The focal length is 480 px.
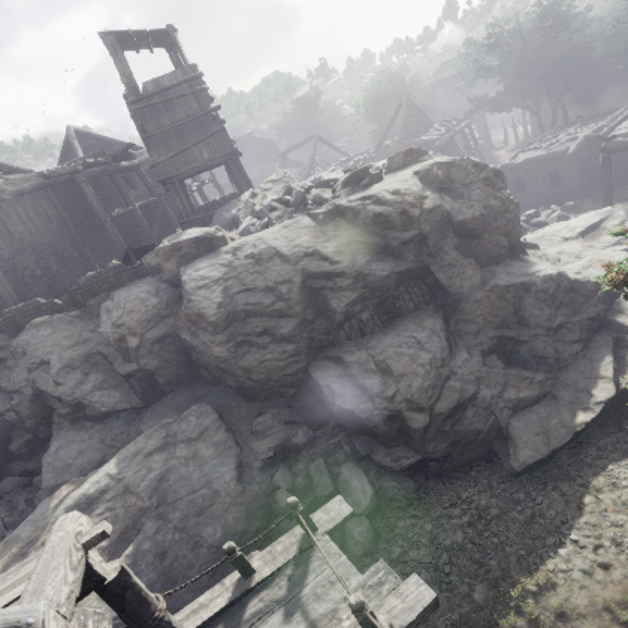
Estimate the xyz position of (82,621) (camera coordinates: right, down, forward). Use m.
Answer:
(-1.93, 2.59, 4.23)

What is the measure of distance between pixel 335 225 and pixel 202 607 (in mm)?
10000

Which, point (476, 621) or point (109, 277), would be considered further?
point (109, 277)

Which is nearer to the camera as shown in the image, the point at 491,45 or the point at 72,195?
the point at 72,195

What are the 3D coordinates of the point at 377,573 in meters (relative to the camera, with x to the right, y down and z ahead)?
(0.94, 3.72, 6.89)

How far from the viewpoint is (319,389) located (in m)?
13.0

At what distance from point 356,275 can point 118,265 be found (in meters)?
9.25

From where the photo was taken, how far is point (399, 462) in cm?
1138

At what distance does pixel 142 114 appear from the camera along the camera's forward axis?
69.4 feet

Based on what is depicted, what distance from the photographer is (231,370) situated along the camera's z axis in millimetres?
13416

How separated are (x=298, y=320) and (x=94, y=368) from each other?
7.84 meters

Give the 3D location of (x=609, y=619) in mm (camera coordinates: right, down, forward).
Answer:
(4742, 4886, 7430)

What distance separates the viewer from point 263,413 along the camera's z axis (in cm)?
1368

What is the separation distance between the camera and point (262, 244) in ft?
45.6

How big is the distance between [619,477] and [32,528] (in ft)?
41.5

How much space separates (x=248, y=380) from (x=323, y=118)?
7134cm

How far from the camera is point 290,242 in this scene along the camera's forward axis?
13675 mm

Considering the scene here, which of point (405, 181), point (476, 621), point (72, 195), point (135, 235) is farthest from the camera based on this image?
point (135, 235)

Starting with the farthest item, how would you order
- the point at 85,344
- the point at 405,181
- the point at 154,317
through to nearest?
the point at 85,344
the point at 154,317
the point at 405,181

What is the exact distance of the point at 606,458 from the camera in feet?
33.6

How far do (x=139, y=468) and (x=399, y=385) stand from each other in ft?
21.4

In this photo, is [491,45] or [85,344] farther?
[491,45]

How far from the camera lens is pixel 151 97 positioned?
21.0 metres
